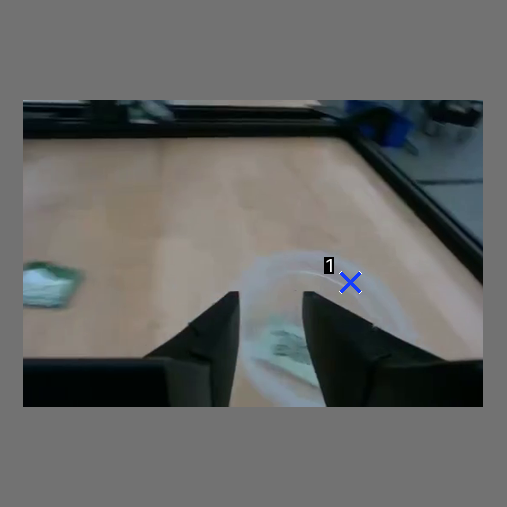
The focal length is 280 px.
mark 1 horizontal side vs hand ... Right.
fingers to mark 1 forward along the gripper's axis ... 118 mm.
